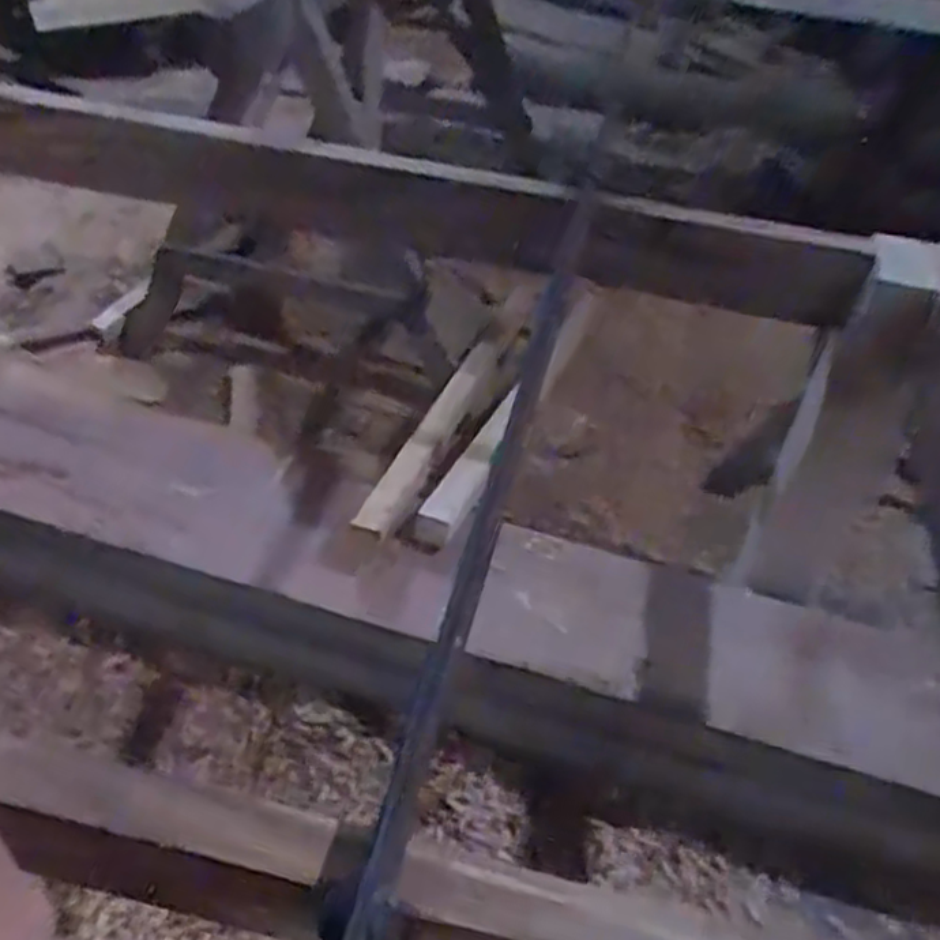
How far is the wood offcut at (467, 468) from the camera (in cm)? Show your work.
Endpoints: (516, 393), (411, 528)
Real size ≈ 25.6 cm
Apparent size = √((516 - 411)² + (528 - 393)²) = 171 px
Focal length ≈ 920 px
Distance from the camera = focal length · real size / apparent size = 920 · 25.6 / 171 = 137.7 cm
